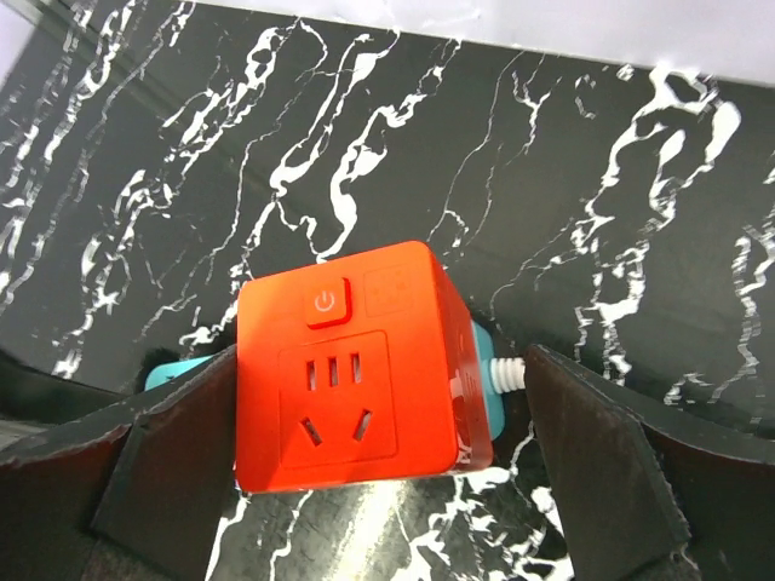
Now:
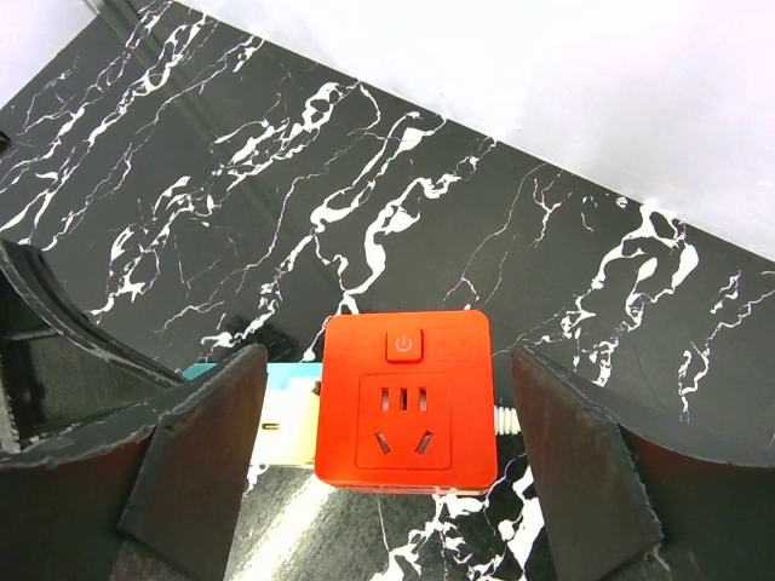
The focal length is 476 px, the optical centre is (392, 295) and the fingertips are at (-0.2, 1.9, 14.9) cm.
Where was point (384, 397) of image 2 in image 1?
[311, 373]
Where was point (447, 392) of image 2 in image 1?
[385, 355]
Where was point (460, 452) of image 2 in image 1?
[407, 430]
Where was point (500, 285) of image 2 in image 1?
[491, 208]
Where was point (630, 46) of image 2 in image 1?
out of view
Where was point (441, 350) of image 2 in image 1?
[373, 301]
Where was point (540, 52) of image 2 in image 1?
out of view
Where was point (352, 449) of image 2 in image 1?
[277, 445]
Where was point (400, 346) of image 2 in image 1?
[321, 305]
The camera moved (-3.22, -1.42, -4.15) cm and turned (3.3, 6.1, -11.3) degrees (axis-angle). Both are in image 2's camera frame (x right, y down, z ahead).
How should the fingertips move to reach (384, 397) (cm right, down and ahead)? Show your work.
In image 1: (311, 373)
Lens distortion: small
Without the rotation = (311, 373) rotated by (-3.3, -6.1, 11.3) degrees = (240, 381)
Disparity in x = 240 − 384 = -144 px
Pixels from centre = 240 − 392 = -152 px
Depth = (focal length × move right − pixels from centre × move ahead) ÷ disparity = (476 × (-3.22) − (-152) × (-4.15)) ÷ (-144) = (-1532.72 − 630.8) ÷ (-144) = -2163.52 ÷ (-144) = 15.0 cm
Right of the camera = (x − centre x) × depth ÷ focal length = (384 − 392) × 15.0 ÷ 476 = -0.3 cm
Down from the camera = (y − centre y) × depth ÷ focal length = (397 − 295) × 15.0 ÷ 476 = 3.2 cm
Offset = (right, down, depth) − fingertips = (-0.3, 3.2, 15.0) − (-0.2, 1.9, 14.9) = (-0.1, 1.3, 0.1) cm
Between the fingers? yes
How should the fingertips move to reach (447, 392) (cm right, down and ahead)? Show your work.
In image 1: (385, 355)
Lens distortion: small
Without the rotation = (385, 355) rotated by (-3.3, -6.1, 11.3) degrees = (319, 376)
Disparity in x = 319 − 447 = -128 px
Pixels from centre = 319 − 392 = -73 px
Depth = (focal length × move right − pixels from centre × move ahead) ÷ disparity = (476 × (-3.22) − (-73) × (-4.15)) ÷ (-128) = (-1532.72 − 302.95) ÷ (-128) = -1835.67 ÷ (-128) = 14.3 cm
Right of the camera = (x − centre x) × depth ÷ focal length = (447 − 392) × 14.3 ÷ 476 = 1.7 cm
Down from the camera = (y − centre y) × depth ÷ focal length = (392 − 295) × 14.3 ÷ 476 = 2.9 cm
Offset = (right, down, depth) − fingertips = (1.7, 2.9, 14.3) − (-0.2, 1.9, 14.9) = (1.9, 1.0, -0.6) cm
Between the fingers? yes
